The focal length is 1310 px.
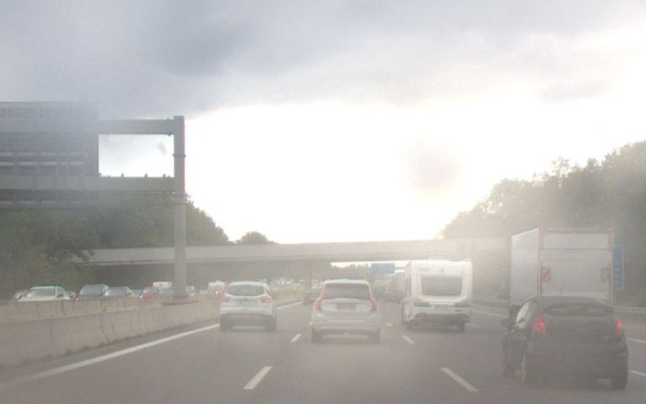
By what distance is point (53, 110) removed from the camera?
70933 mm

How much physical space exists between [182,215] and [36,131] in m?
8.82

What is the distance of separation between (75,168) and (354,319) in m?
39.8

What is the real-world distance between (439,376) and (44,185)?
4952cm

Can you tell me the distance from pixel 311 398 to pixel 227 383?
320 cm

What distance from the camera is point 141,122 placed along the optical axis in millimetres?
69593

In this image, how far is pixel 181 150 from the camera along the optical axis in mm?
69363

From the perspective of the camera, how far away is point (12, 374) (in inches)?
900

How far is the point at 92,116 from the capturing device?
72.1 m

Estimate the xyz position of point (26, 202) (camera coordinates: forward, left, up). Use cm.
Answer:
(7051, 1580, -7)

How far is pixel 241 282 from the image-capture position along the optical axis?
144ft

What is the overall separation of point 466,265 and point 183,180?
25760 mm

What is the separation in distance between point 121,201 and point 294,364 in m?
44.7

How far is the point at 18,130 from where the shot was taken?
69786 millimetres

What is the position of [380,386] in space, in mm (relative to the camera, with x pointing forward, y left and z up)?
(20552, -920, -2781)

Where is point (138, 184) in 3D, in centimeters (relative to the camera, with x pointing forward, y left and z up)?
(6934, 966, 88)

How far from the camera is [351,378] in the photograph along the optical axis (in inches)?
881

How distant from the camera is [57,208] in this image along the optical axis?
70440 mm
